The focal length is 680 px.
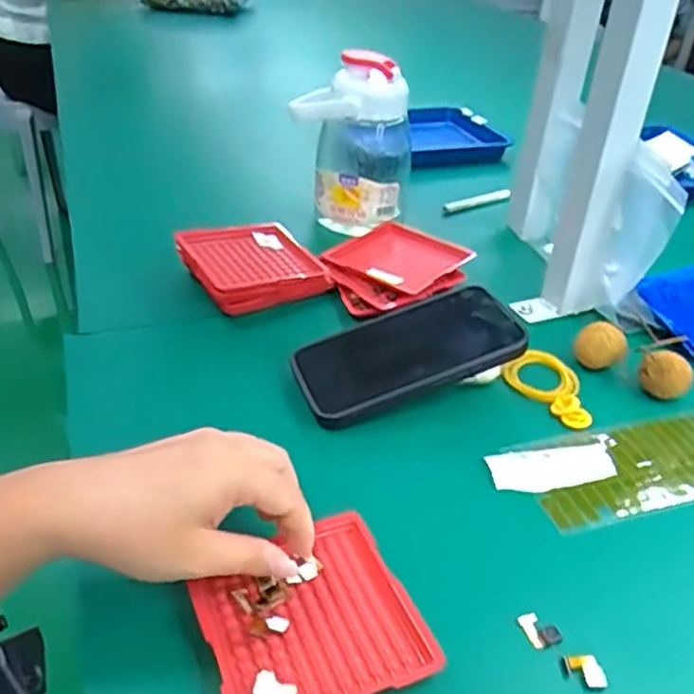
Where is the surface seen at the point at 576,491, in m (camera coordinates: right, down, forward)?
(0.143, 0.090, 0.422)

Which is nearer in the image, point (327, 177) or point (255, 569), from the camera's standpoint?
point (255, 569)

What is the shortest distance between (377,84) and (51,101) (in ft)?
4.267

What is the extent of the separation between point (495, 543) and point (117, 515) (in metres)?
0.212

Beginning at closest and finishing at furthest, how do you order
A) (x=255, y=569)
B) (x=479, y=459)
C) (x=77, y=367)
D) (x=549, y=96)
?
(x=255, y=569)
(x=479, y=459)
(x=77, y=367)
(x=549, y=96)

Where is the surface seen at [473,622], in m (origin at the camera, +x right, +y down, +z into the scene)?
(0.065, 0.140, 0.346)

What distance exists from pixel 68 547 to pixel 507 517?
0.797ft

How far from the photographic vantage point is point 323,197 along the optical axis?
2.190 ft

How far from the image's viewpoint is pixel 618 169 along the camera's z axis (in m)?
0.512

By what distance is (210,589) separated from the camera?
33.8 cm

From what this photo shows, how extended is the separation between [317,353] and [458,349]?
0.101 metres

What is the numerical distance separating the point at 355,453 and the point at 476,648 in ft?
0.507

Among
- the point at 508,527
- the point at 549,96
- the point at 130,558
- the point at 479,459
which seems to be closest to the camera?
the point at 130,558

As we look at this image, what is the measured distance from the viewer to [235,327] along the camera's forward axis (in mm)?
539

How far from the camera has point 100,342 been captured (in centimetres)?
51.5

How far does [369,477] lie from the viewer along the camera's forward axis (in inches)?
17.12

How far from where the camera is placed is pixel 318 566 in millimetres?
361

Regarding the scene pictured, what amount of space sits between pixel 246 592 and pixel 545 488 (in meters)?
0.195

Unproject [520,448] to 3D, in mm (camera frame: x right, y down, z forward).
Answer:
(116, 68, 450)

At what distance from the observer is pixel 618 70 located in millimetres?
470

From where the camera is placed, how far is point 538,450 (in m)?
0.444

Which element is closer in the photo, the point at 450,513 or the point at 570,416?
the point at 450,513

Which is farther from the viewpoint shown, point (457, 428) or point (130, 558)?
point (457, 428)
